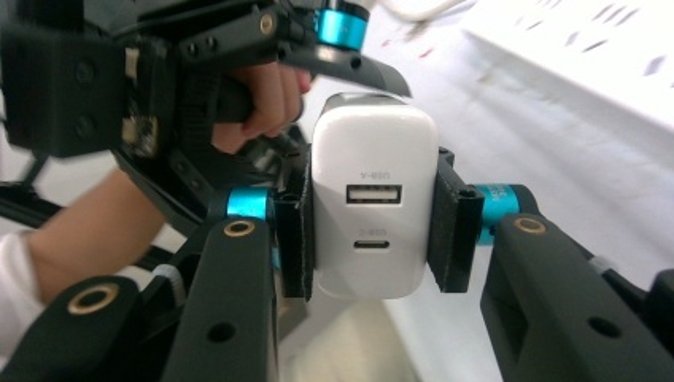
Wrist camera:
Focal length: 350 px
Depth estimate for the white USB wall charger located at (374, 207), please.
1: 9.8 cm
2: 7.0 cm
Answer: 1: 9.8 cm
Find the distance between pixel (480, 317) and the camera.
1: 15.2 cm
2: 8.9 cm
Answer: 1: 15.2 cm
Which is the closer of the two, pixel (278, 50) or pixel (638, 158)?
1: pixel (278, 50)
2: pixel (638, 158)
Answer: 1: pixel (278, 50)
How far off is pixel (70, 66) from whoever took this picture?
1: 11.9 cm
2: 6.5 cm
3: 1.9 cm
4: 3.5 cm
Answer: 1: 11.9 cm
